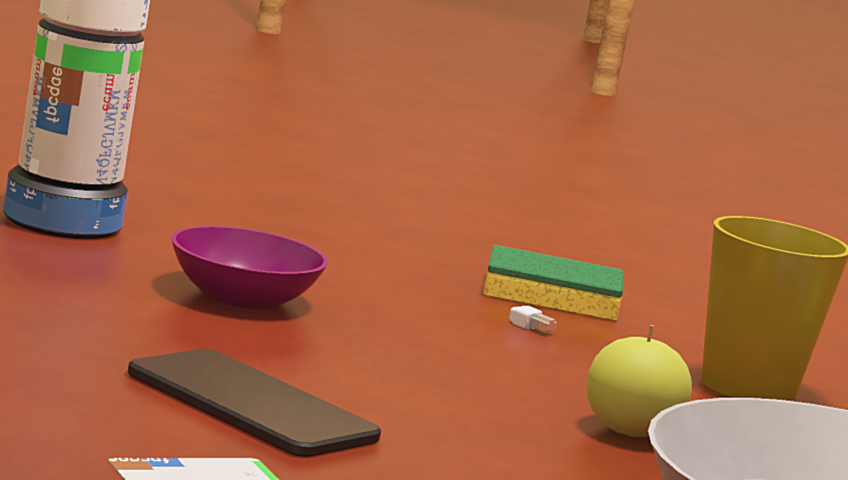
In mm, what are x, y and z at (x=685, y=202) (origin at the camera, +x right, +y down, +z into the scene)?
(237, -34, 2133)

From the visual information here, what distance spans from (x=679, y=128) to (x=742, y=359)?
973 mm

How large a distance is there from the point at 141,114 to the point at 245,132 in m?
0.09

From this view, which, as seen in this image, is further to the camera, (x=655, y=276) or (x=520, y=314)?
(x=655, y=276)

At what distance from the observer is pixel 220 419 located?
132.7 centimetres

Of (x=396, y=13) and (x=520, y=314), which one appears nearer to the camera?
(x=520, y=314)

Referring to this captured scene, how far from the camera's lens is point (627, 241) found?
1940 millimetres

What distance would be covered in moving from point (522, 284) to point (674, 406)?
0.34 metres

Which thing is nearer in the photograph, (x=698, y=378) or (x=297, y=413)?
(x=297, y=413)

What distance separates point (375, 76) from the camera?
2.47 metres

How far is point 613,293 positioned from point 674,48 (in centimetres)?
142.4

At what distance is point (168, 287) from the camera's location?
1.57 meters

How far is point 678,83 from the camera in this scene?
109.75 inches

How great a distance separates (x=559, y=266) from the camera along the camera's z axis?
5.624 ft

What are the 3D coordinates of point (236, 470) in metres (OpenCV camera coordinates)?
(-0.100, 0.123, 1.252)

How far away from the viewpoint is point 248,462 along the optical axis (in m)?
1.27

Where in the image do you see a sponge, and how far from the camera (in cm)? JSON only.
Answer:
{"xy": [554, 283], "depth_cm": 168.2}

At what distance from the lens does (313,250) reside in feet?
5.24
